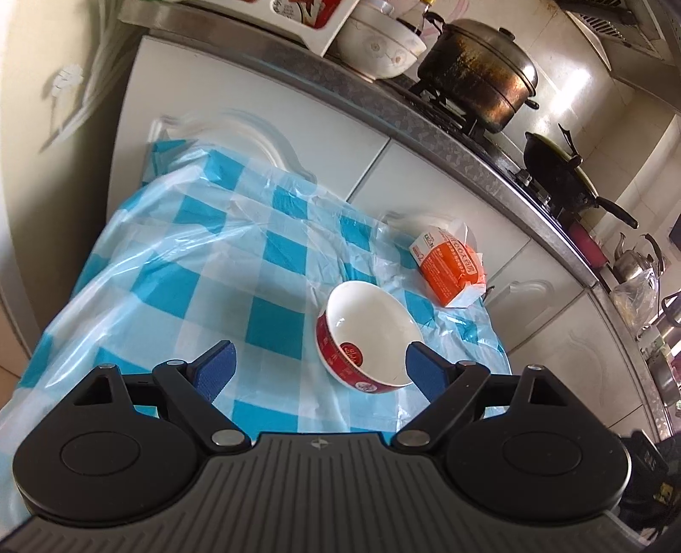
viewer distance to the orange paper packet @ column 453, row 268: 0.448 m
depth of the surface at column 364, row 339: 0.304 m
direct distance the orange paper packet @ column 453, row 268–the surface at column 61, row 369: 0.479 m
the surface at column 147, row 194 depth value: 0.285 m
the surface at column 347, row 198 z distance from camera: 0.486 m
